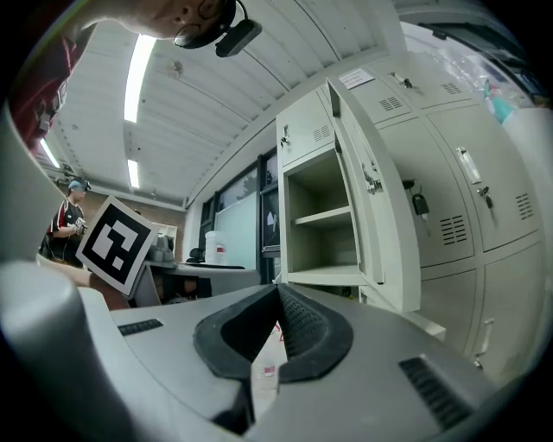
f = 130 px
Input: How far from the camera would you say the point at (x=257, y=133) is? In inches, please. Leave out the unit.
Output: 66.5
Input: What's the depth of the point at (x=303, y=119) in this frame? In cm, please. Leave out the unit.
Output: 55.0
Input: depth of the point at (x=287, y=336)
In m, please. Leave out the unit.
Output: 0.079
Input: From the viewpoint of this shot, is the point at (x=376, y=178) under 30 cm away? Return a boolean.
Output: True
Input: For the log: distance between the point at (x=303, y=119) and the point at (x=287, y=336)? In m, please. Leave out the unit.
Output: 0.758
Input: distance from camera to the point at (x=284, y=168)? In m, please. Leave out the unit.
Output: 0.570
